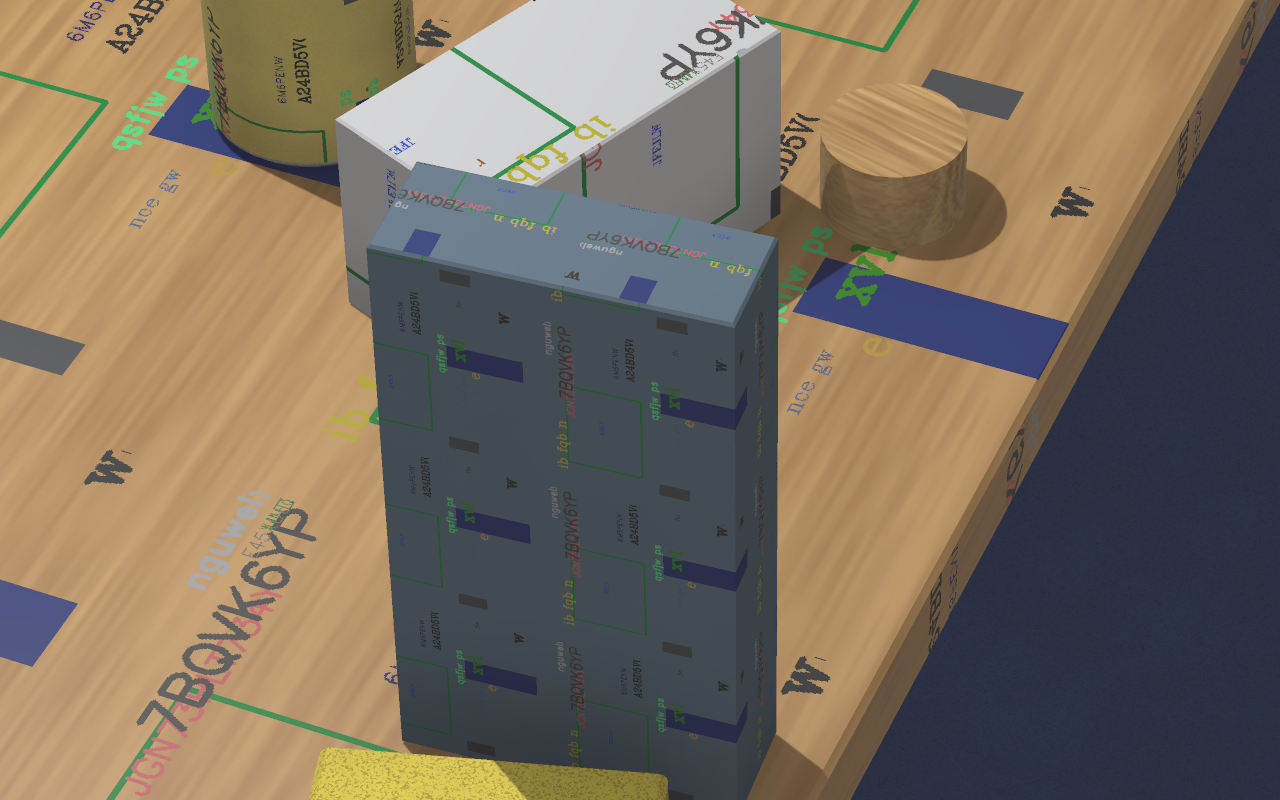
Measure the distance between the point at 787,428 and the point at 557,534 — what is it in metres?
0.182

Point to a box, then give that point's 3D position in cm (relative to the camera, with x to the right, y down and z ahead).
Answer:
(579,479), at (-1.6, 2.1, 124.4)

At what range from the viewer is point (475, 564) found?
1279mm

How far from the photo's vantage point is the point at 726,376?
3.941 ft

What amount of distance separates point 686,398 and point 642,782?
0.120 metres

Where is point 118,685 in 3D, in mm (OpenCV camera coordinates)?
(-147, 80, 1355)

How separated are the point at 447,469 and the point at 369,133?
0.616 ft

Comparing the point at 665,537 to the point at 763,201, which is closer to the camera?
the point at 665,537

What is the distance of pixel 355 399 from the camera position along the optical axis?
144.0 cm

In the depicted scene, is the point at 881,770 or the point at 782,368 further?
the point at 881,770

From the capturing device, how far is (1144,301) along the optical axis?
249.3cm

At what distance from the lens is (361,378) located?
1.447m

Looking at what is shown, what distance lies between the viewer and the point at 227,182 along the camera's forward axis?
4.970 feet

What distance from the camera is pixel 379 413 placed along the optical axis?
4.108 ft

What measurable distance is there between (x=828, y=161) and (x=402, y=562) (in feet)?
0.837

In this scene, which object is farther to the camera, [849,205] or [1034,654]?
[1034,654]

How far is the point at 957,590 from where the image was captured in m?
1.410

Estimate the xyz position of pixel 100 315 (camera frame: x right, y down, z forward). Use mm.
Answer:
(-165, -26, 1470)
